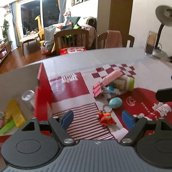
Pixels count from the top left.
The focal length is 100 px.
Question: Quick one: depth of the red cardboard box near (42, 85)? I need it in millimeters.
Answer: around 216 mm

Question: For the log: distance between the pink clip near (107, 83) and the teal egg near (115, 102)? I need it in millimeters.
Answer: around 72 mm

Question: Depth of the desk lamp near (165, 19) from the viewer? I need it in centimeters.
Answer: around 37.6 cm

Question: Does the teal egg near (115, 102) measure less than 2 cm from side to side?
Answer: nope

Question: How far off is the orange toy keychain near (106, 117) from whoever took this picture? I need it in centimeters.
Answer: around 23.7 cm

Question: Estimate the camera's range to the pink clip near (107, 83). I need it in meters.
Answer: around 0.307 m

